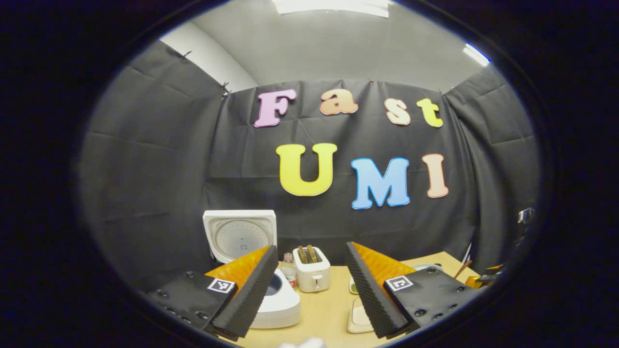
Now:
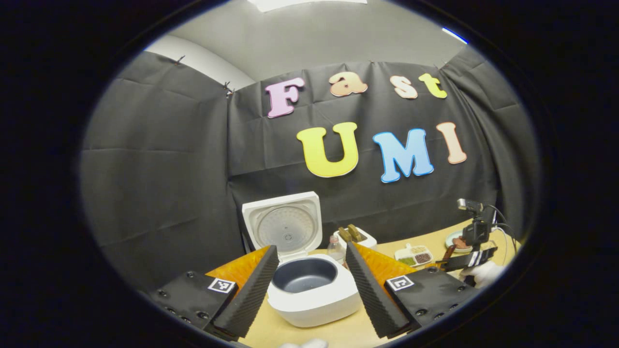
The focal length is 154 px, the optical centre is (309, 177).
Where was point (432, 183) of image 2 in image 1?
[405, 215]
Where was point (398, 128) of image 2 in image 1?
[380, 156]
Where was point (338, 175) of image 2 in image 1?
[309, 195]
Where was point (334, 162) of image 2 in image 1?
[307, 182]
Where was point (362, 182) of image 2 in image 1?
[332, 206]
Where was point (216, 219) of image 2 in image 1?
[188, 217]
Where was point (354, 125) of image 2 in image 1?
[334, 147]
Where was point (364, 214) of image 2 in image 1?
[329, 236]
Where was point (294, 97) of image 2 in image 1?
[282, 110]
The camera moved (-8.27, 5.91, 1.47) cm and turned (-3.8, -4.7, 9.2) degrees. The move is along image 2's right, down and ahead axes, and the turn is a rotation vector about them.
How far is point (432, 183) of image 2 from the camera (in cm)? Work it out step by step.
Match in image 1: (405, 215)
Lens distortion: too large to triangulate
Depth ≈ 72.6 cm
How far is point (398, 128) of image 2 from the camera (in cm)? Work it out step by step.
Match in image 1: (380, 156)
Lens distortion: too large to triangulate
Depth ≈ 78.9 cm
